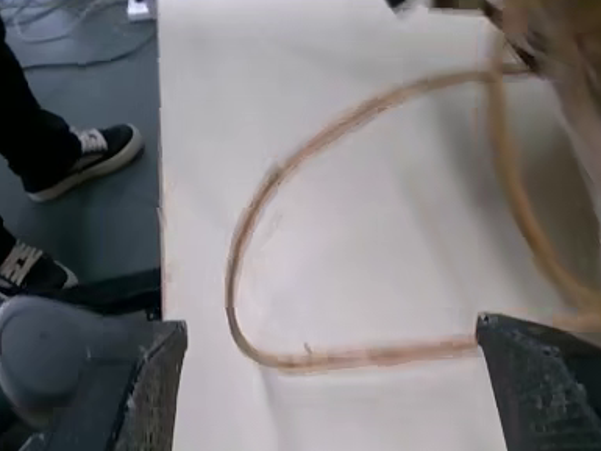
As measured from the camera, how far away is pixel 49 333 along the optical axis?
35.2cm

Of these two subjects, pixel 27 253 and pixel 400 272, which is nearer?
pixel 400 272

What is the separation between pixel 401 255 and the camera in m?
0.223

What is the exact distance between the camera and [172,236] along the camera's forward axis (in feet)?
0.783

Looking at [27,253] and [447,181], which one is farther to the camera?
[27,253]

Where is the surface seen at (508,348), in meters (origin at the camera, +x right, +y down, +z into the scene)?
(0.031, 0.019, 0.093)

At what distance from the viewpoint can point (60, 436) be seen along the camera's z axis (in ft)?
0.214

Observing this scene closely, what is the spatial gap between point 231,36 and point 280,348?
0.602ft

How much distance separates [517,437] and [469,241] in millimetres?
142

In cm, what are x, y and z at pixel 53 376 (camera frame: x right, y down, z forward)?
(-14.2, 8.7, 34.2)

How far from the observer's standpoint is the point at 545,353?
81 millimetres

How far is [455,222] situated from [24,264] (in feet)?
3.256

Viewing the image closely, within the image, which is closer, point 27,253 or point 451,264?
point 451,264

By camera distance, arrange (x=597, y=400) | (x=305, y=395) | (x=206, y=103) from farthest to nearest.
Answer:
(x=206, y=103) → (x=305, y=395) → (x=597, y=400)

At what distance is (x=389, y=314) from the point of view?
0.208 m

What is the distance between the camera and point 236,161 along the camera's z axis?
10.33 inches

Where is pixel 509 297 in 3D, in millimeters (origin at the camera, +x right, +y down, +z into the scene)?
(70, 24, 208)

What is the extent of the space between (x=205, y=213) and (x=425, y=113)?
101mm

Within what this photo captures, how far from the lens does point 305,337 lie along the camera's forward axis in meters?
0.204

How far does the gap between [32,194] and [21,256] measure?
0.582ft

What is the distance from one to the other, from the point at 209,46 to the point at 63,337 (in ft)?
0.620

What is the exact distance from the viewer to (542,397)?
8.0 cm

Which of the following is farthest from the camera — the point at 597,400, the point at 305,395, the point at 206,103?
the point at 206,103
